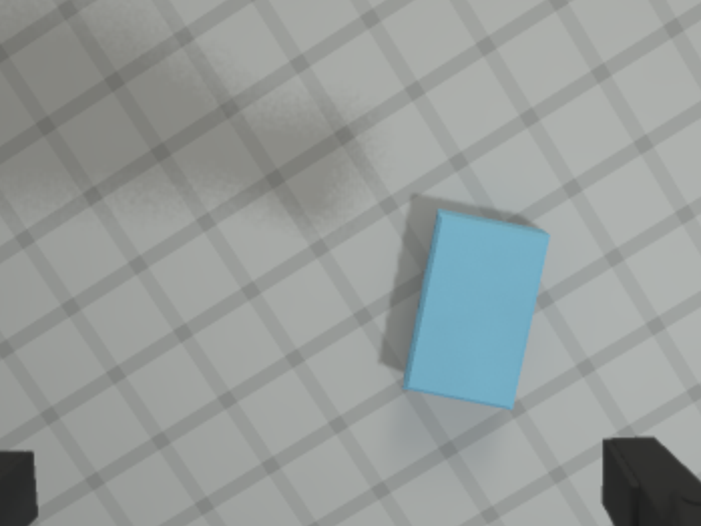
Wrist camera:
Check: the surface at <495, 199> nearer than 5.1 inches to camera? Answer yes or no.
No
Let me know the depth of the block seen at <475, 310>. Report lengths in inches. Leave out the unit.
9.9
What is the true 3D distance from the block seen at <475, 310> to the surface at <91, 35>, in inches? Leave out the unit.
6.3
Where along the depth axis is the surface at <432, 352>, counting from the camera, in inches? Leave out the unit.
10.0
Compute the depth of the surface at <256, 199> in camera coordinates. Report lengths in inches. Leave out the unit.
10.7
